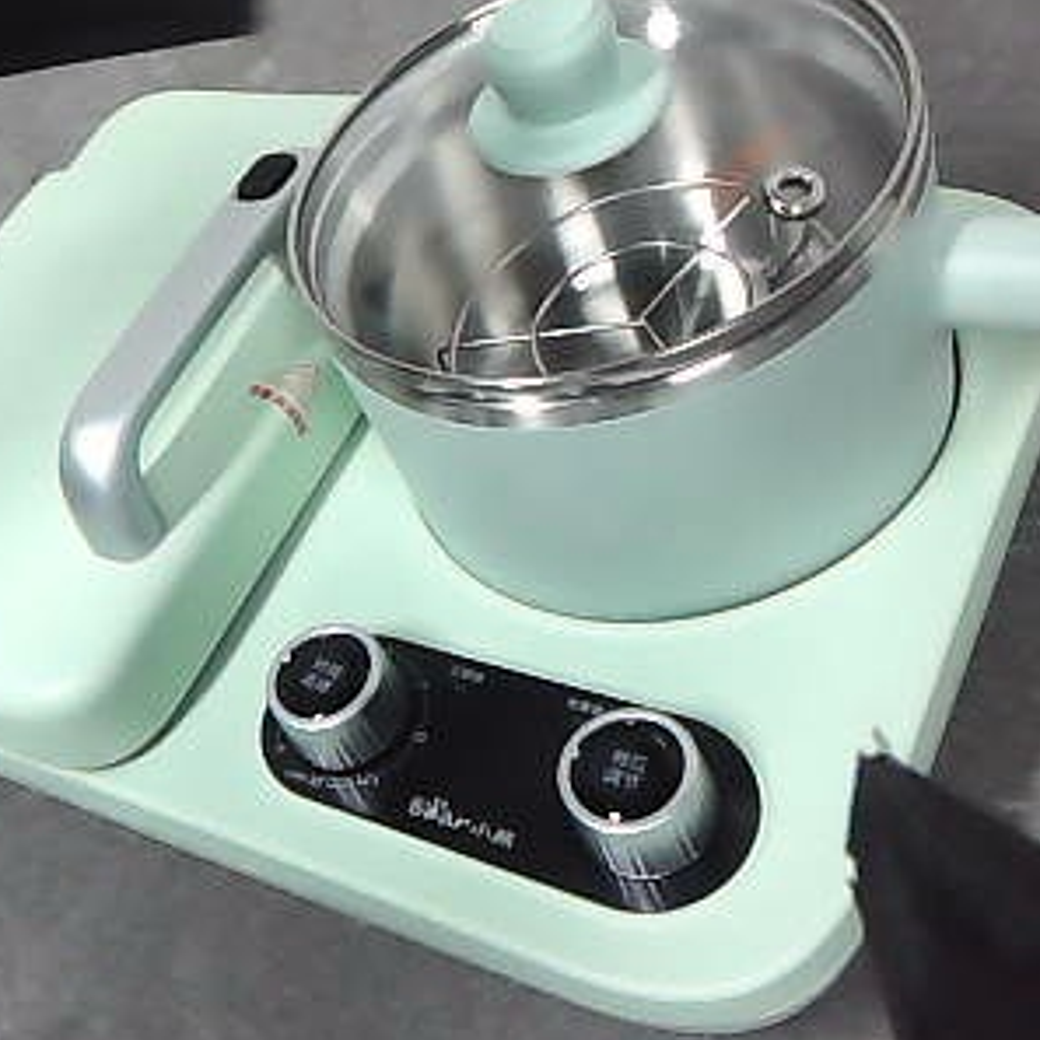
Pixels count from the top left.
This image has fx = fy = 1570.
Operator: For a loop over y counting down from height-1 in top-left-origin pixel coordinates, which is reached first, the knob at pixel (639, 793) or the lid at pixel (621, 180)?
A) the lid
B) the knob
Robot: B)
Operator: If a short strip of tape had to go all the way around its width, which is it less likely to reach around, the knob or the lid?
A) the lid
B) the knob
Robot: A)
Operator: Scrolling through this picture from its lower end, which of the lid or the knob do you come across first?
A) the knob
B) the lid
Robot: A)
